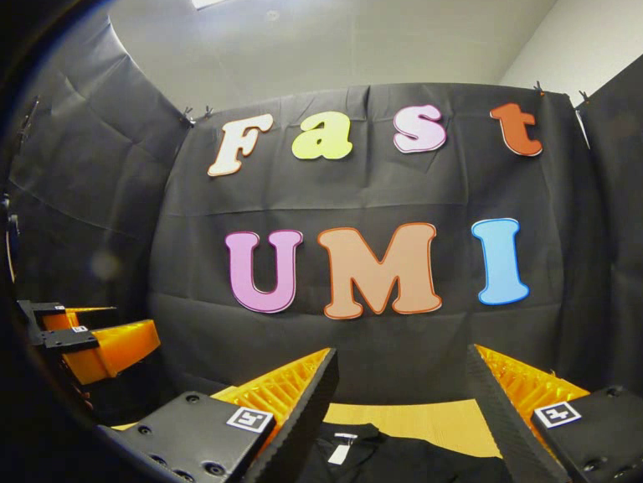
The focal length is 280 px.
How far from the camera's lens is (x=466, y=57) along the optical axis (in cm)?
172.0

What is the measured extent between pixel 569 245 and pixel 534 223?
157 millimetres

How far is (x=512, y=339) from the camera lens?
0.612 meters

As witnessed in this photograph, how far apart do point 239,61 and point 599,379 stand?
3.195 m

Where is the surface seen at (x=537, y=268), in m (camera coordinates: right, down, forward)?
(0.644, 0.092, 0.640)

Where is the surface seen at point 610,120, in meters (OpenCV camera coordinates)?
(1.067, -0.587, 0.513)

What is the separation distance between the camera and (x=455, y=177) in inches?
31.07

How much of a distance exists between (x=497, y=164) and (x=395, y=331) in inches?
28.03

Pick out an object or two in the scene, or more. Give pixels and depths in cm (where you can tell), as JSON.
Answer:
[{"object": "garment", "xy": [383, 470]}, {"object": "tan table", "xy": [442, 416], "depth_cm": 57.7}]

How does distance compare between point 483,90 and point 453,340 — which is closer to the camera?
point 453,340

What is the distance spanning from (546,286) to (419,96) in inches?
37.53

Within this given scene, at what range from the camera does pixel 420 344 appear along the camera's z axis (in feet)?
2.314

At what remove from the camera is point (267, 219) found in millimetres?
936

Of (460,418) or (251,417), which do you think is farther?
(460,418)

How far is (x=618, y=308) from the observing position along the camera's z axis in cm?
49.6

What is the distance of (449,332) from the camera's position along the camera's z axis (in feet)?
2.250

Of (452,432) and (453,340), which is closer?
(452,432)

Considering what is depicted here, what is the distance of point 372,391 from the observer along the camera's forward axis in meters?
0.715
